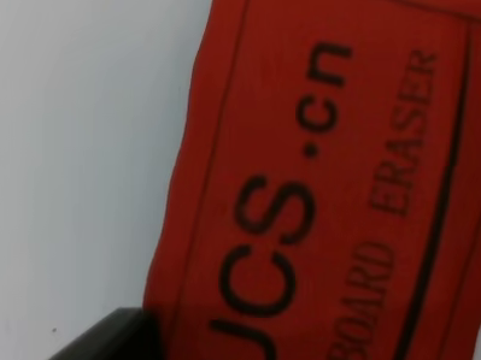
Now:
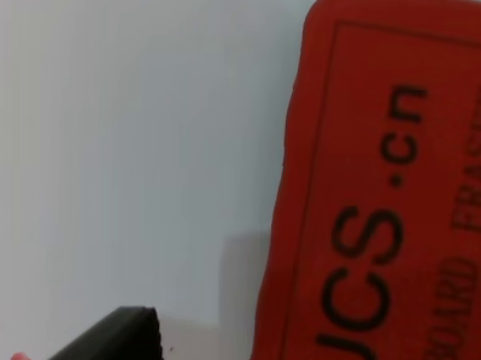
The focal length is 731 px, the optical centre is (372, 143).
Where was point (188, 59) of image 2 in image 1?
[95, 4]
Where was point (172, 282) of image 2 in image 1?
[62, 255]
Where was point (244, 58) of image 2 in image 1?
[157, 8]
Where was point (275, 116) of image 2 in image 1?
[189, 76]
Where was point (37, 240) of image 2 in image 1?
out of view
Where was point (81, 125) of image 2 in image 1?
out of view
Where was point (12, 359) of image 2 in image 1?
out of view
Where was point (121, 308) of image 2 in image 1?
on the gripper
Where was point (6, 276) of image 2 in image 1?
out of view
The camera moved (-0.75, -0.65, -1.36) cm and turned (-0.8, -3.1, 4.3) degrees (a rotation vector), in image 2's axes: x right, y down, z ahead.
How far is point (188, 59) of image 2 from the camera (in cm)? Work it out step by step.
Match in image 1: (95, 4)
Lens distortion: small
With the camera's turn undone = (95, 4) rotated by (0.8, 3.1, -4.3) degrees = (129, 16)
Disparity in x = 129 − 188 = -59 px
Pixels from centre = 129 − 372 = -243 px
Depth = (focal length × move right − pixels from centre × move ahead) / disparity = (731 × (-0.75) − (-243) × (-1.36)) / (-59) = (-548.25 − 330.48) / (-59) = -878.73 / (-59) = 14.9 cm
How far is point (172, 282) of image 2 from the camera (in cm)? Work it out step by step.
Match in image 1: (62, 255)
Lens distortion: small
With the camera's turn undone = (62, 255) rotated by (0.8, 3.1, -4.3) degrees = (117, 263)
Disparity in x = 117 − 172 = -55 px
Pixels from centre = 117 − 372 = -255 px
Depth = (focal length × move right − pixels from centre × move ahead) / disparity = (731 × (-0.75) − (-255) × (-1.36)) / (-55) = (-548.25 − 346.8) / (-55) = -895.05 / (-55) = 16.3 cm
